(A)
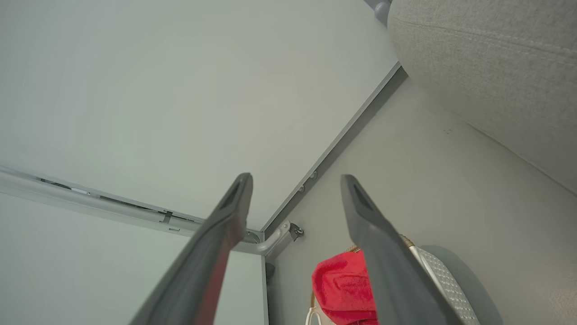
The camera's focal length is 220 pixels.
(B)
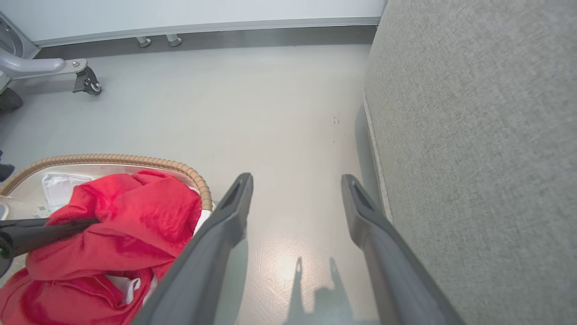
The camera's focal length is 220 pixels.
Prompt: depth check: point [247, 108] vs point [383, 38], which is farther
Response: point [247, 108]

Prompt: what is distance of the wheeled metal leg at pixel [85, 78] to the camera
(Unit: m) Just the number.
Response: 0.513

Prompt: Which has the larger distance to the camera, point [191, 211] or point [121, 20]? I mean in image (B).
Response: point [121, 20]

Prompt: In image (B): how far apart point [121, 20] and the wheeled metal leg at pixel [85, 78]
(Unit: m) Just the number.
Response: 0.167

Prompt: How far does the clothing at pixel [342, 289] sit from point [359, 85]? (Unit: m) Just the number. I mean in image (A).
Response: 0.563

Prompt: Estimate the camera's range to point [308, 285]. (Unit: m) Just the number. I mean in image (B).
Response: 0.329

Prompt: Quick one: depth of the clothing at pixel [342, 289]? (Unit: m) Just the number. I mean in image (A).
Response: 0.385

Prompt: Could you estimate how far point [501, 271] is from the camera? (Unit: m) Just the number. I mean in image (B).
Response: 0.110

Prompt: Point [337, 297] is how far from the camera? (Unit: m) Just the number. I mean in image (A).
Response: 0.385

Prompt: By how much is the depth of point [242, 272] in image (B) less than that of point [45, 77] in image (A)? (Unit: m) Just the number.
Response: 0.201

